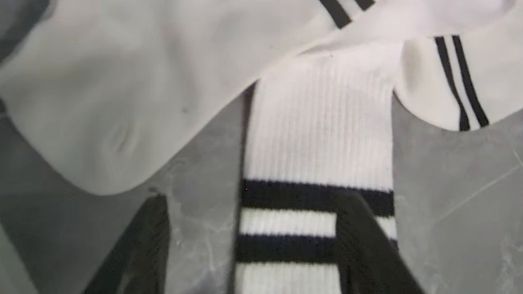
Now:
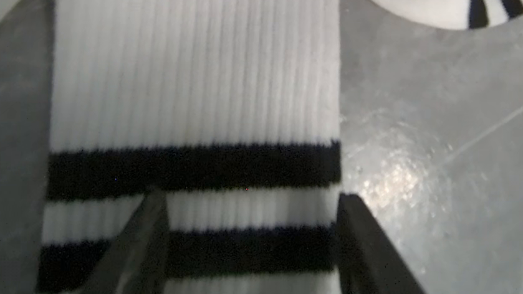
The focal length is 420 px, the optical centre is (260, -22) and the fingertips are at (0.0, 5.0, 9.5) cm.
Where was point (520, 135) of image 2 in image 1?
[490, 200]
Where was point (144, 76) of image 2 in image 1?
[293, 141]
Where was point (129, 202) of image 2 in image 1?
[285, 214]
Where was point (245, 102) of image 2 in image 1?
[344, 162]
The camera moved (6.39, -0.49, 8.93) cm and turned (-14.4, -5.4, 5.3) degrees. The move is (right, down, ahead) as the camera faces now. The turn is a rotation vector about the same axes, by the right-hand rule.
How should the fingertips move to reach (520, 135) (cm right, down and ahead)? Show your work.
Same point in image 1: (490, 200)
Lens distortion: small, but non-square pixels can throw off triangulation
Estimated depth: about 12.1 cm
Right of the camera: about 7.5 cm
Down from the camera: about 4.3 cm
From the fingertips = (right, down, depth) - fingertips = (7.5, 4.3, 12.1) - (0.0, 5.0, 9.5) = (7.5, -0.7, 2.6) cm
Between the fingers? no
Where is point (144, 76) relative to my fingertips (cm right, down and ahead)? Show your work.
Same point in image 1: (293, 141)
Lens distortion: small
With the camera's turn undone = (293, 141) rotated by (14.4, 5.4, -5.3) degrees = (340, 24)
Disparity in x = 340 - 144 = 196 px
Pixels from centre = 340 - 260 = 80 px
Depth = (focal length * move right - pixels from centre * move ahead) / disparity = (420 * 6.39 - 80 * 8.93) / 196 = (2683.8 - 714.4) / 196 = 1969.4 / 196 = 10.0 cm
Right of the camera: about -2.8 cm
Down from the camera: about 2.2 cm
From the fingertips = (right, down, depth) - fingertips = (-2.8, 2.2, 10.0) - (0.0, 5.0, 9.5) = (-2.8, -2.8, 0.5) cm
Between the fingers? no
